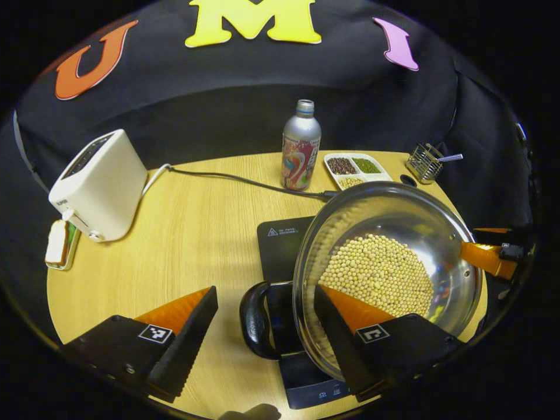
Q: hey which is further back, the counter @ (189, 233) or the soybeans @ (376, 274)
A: The counter
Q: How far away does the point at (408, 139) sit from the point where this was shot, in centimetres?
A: About 52.8 cm
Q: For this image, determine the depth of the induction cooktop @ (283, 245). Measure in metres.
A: About 0.228 m
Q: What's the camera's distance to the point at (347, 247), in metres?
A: About 0.208 m
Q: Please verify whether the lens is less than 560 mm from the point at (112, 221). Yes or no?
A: Yes
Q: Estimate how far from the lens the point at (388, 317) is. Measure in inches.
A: About 3.4 in
